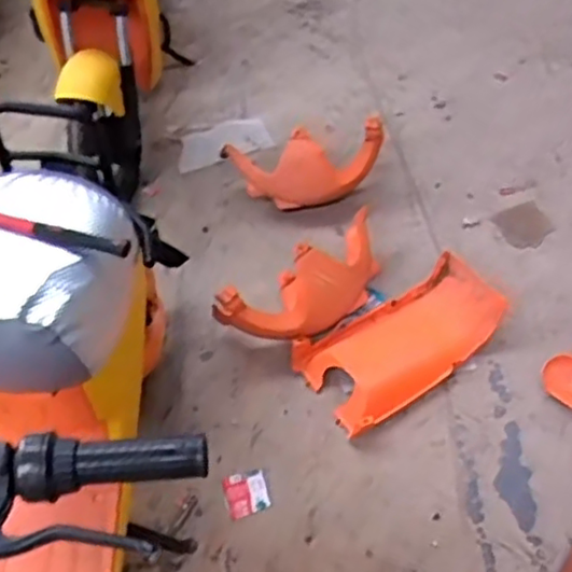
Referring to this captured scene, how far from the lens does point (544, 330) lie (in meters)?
1.606

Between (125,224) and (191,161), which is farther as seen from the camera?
(191,161)

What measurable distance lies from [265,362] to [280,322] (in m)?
0.158

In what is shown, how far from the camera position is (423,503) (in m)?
1.373

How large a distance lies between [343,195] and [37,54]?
1389 millimetres

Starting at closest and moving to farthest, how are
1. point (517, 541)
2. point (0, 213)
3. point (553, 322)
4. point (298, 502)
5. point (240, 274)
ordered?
point (0, 213), point (517, 541), point (298, 502), point (553, 322), point (240, 274)

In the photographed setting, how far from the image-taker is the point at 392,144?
207.5 cm

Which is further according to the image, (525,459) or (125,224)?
(525,459)

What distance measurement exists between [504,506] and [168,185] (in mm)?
1438

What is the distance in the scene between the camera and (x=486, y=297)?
1.561m

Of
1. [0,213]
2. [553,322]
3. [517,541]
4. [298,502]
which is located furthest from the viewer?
[553,322]

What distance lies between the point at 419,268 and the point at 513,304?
0.318 metres

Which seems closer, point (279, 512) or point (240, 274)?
point (279, 512)

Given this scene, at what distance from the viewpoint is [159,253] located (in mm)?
1462

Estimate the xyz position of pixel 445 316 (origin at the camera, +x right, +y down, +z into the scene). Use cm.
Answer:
(37.0, 7.0, 156.7)

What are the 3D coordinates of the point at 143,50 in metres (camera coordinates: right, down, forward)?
(-0.373, -0.634, 2.029)

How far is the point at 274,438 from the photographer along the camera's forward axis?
1.562 meters

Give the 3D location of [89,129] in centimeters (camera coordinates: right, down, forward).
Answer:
(-48.9, -39.2, 191.2)

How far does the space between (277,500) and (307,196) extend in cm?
87.4

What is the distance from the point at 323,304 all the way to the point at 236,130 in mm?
845

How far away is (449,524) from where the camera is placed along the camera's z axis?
1.339 meters

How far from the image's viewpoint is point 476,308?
1.564 meters

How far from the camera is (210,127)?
223.2 centimetres
